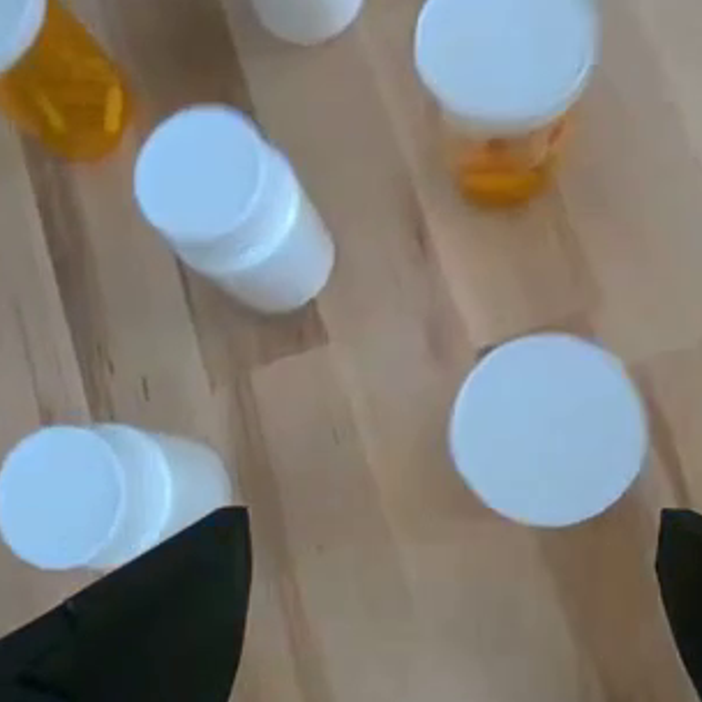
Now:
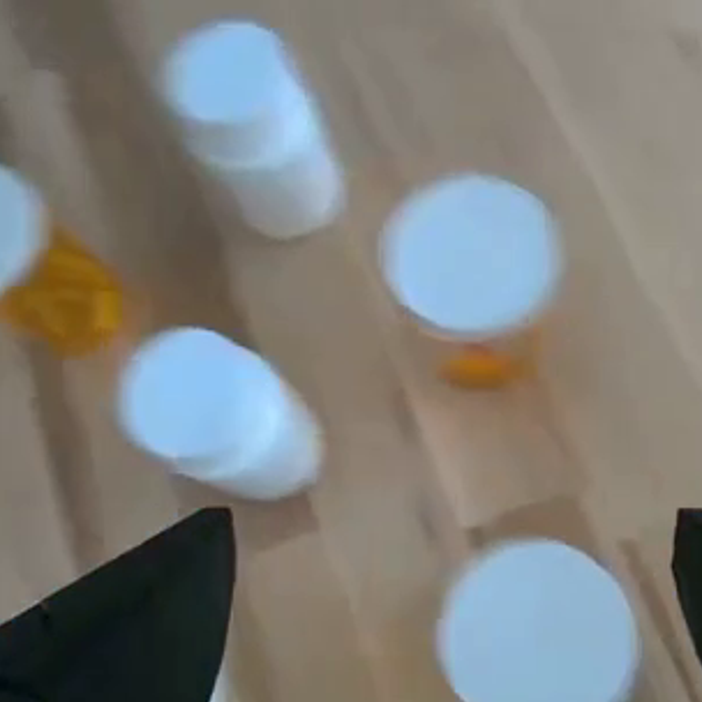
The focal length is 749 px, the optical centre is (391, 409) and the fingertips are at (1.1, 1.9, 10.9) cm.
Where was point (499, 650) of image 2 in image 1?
[511, 439]
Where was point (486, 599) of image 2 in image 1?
[500, 390]
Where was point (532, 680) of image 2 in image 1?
[540, 468]
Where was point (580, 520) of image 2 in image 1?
[590, 333]
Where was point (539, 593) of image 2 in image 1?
[551, 393]
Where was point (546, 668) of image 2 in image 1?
[554, 457]
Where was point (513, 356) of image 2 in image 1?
[534, 161]
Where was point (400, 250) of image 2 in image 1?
[428, 31]
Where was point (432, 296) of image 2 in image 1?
[457, 78]
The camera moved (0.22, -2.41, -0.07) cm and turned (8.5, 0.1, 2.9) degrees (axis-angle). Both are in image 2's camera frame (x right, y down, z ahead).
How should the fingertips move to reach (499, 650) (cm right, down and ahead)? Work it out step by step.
In image 1: (511, 439)
Lens distortion: small
With the camera's turn undone = (511, 439) rotated by (-8.5, -0.1, -2.9) degrees = (516, 545)
Disparity in y = 545 - 650 = -105 px
Pixels from centre = 545 - 409 = 136 px
Depth = (focal length * move down - pixels from centre * move ahead) / disparity = (749 * (-2.41) - 136 * (-0.07)) / (-105) = (-1805.09 - (-9.52)) / (-105) = -1795.57 / (-105) = 17.1 cm
Right of the camera = (x - centre x) * depth / focal length = (499 - 391) * 17.1 / 749 = 2.5 cm
Down from the camera = (y - centre y) * depth / focal length = (650 - 409) * 17.1 / 749 = 5.5 cm
Offset = (right, down, depth) - fingertips = (2.5, 5.5, 17.1) - (1.1, 1.9, 10.9) = (1.4, 3.6, 6.2) cm
Between the fingers? no
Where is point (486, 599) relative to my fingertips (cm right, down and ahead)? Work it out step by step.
In image 1: (500, 390)
Lens distortion: small
With the camera's turn undone = (500, 390) rotated by (-8.5, -0.1, -2.9) degrees = (501, 496)
Disparity in y = 496 - 599 = -103 px
Pixels from centre = 496 - 409 = 87 px
Depth = (focal length * move down - pixels from centre * move ahead) / disparity = (749 * (-2.41) - 87 * (-0.07)) / (-103) = (-1805.09 - (-6.09)) / (-103) = -1799 / (-103) = 17.5 cm
Right of the camera = (x - centre x) * depth / focal length = (486 - 391) * 17.5 / 749 = 2.2 cm
Down from the camera = (y - centre y) * depth / focal length = (599 - 409) * 17.5 / 749 = 4.4 cm
Offset = (right, down, depth) - fingertips = (2.2, 4.4, 17.5) - (1.1, 1.9, 10.9) = (1.1, 2.5, 6.6) cm
Between the fingers? no
